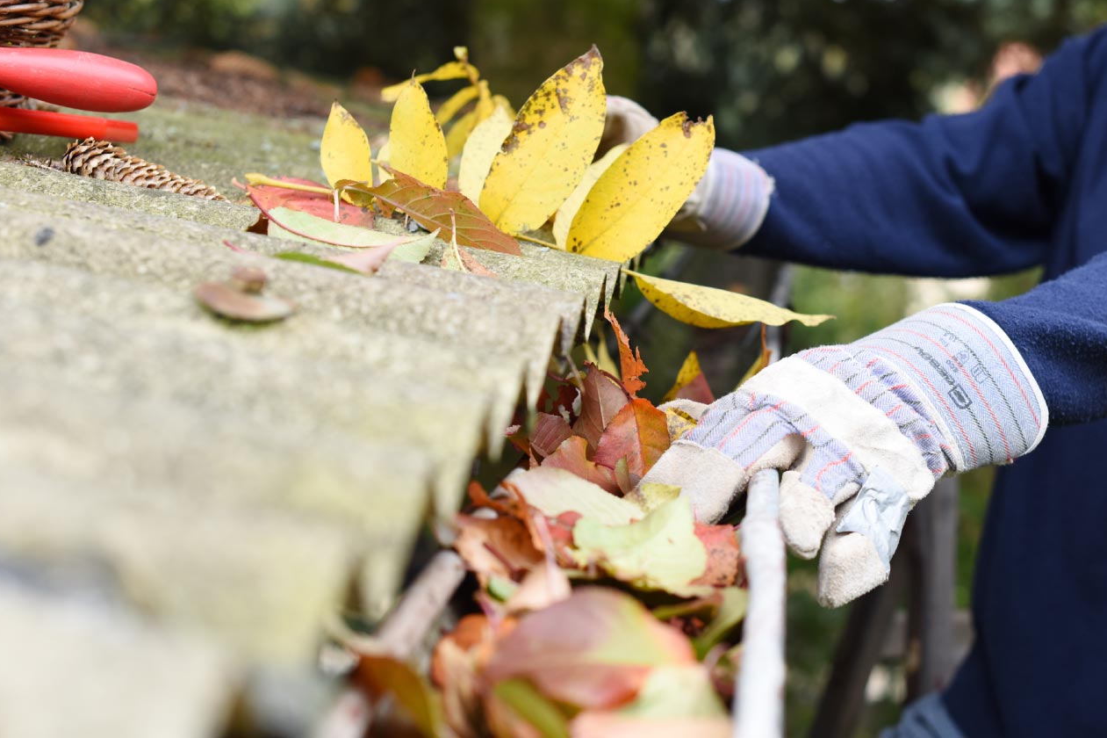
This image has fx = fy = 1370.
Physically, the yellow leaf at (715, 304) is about 11.8 centimeters in length.
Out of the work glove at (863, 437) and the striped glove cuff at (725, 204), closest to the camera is the work glove.
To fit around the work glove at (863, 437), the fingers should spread 12.1 centimeters.
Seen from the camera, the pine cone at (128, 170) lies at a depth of 78.6 centimeters.
